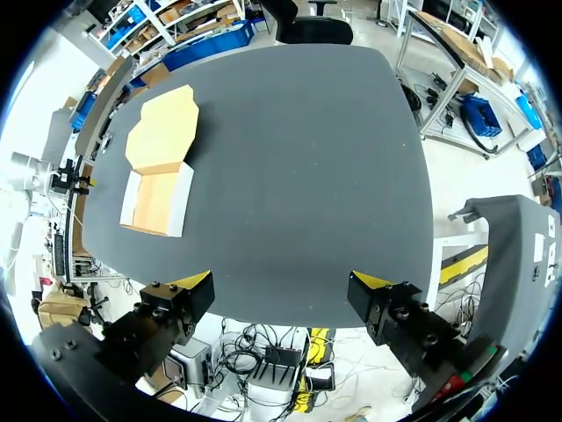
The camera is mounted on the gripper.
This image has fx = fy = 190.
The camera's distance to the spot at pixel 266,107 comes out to 13.5 in.
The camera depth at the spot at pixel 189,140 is 12.0 in.
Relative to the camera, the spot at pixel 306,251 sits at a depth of 10.9 in.
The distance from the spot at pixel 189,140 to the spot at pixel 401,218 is 15.9 in.
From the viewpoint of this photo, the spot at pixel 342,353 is 33.2 in away.
